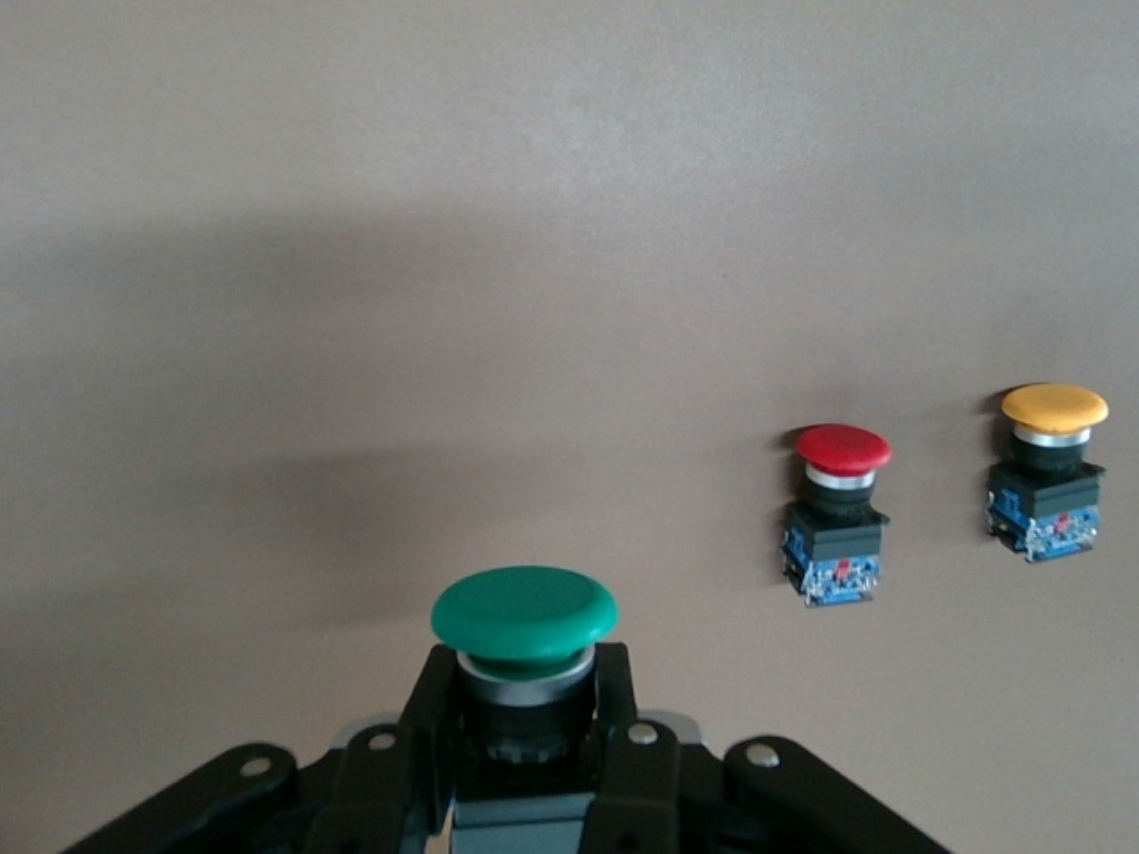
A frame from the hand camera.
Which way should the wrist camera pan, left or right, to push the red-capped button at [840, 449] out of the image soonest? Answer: left
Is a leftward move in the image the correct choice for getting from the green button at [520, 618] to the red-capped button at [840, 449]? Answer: no
